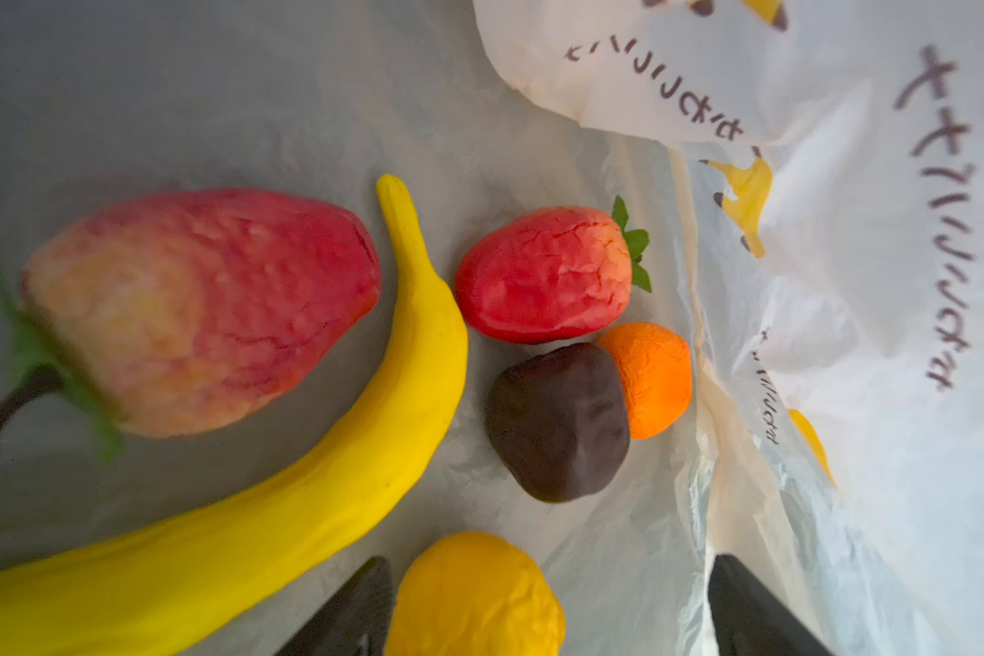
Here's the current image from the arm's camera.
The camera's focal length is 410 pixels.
The large strawberry at pixel (181, 308) lies ahead of the gripper tips, along the gripper axis, by 17 millimeters.
The arm's lateral step to align the jaws with the yellow lumpy fruit is 24 millimeters to the left.
The lateral and vertical move bringing the gripper in line with the small strawberry at pixel (548, 274) is 1 millimeter to the left and 46 millimeters up.
Moving straight along its axis, the tool tip reaches the level of the yellow lumpy fruit after 14 millimeters.
The horizontal offset in the image from the tool tip to the large strawberry at pixel (181, 308) is 77 millimeters to the left.
